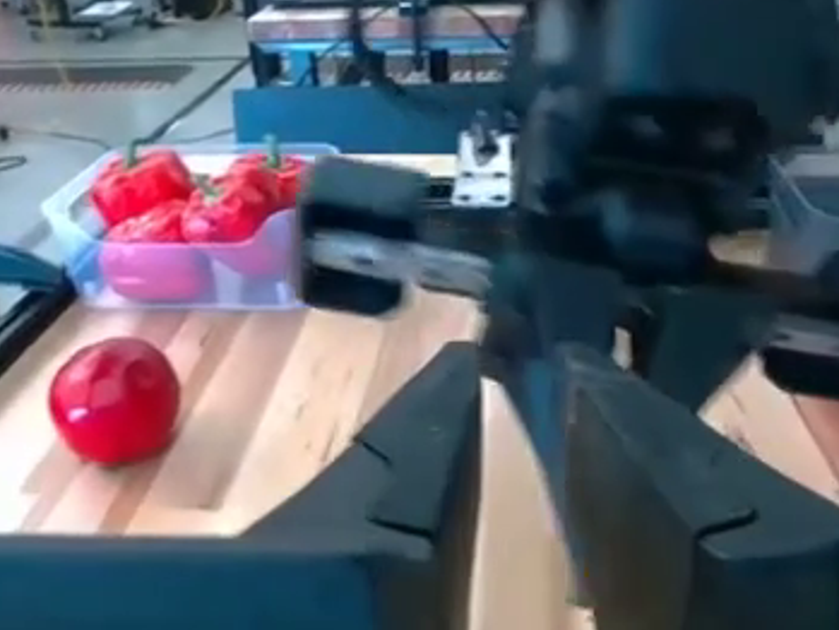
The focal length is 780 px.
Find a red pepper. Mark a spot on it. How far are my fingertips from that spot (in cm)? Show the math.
Where the fingertips would meet: pixel (526, 383), depth ~ 11.0 cm
Red pepper: pixel (143, 181), depth ~ 58.7 cm
Forward = object depth - fingertip depth = 58.7 - 11.0 = 47.7 cm
Right of the fingertips ~ -24.5 cm
Down from the fingertips ~ -6.9 cm
Straight-line distance = sqrt(forward**2 + right**2 + down**2) = sqrt(47.7**2 + (-24.5)**2 + (-6.9)**2) = 54.1 cm
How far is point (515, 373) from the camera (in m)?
0.22
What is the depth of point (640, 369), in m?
0.21
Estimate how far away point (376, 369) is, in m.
0.50
